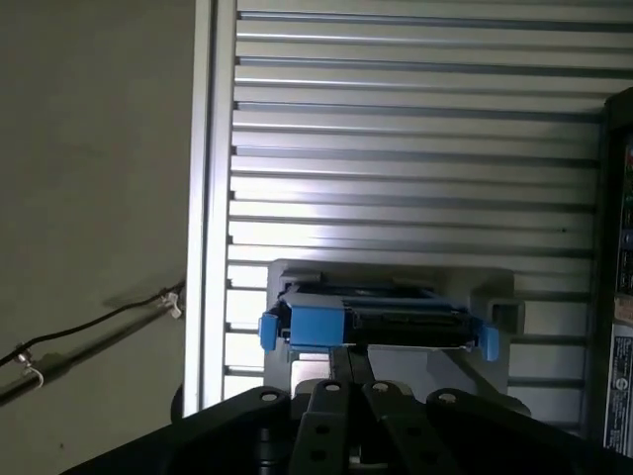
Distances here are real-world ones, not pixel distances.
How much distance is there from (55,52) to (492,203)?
4.538 ft

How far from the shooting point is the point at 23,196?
3.938 feet

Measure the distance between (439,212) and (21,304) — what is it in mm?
1351

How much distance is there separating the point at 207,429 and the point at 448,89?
13.45 inches

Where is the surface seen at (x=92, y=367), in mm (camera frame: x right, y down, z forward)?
(-687, 383, 1192)

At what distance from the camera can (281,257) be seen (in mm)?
353

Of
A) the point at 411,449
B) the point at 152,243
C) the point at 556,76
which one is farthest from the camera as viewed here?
the point at 152,243

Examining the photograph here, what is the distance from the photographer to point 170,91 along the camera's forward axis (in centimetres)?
115.9

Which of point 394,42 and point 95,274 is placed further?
point 95,274

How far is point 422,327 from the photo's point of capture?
19.8cm

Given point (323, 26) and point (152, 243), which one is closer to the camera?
point (323, 26)

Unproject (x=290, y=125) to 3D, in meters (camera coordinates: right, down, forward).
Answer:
(-0.023, -0.106, 0.351)

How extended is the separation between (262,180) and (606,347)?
1.086 ft

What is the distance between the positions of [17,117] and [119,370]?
845mm

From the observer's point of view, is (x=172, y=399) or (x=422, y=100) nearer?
(x=422, y=100)

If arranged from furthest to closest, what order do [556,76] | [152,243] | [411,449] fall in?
[152,243] → [556,76] → [411,449]

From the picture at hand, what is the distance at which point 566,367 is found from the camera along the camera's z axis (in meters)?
0.348

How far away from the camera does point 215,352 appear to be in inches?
14.03

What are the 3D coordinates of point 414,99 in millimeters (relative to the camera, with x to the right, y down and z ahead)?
(88, -127, 346)

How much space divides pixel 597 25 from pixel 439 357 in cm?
32.2

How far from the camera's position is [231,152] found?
0.354m

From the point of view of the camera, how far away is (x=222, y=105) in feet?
1.156

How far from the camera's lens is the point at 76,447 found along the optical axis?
1206 millimetres
